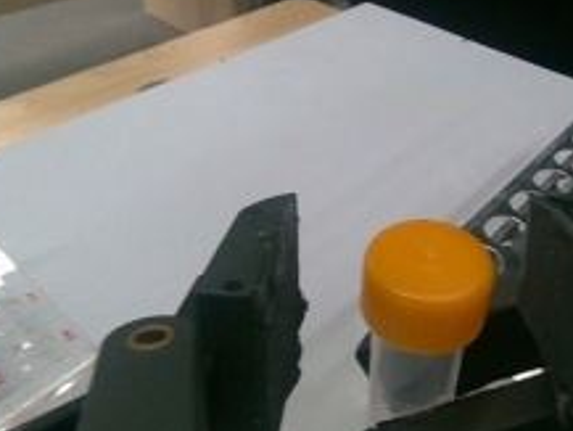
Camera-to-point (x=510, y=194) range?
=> 24.7 cm
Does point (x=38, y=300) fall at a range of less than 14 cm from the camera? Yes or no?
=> no
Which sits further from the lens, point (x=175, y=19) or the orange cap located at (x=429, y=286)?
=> point (x=175, y=19)
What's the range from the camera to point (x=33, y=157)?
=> 40.6 cm
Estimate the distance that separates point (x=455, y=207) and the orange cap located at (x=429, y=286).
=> 28.3 cm
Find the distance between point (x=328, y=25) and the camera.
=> 57.0 cm
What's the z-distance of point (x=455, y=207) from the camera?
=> 35.4 cm
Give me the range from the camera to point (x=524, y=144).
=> 40.6 cm
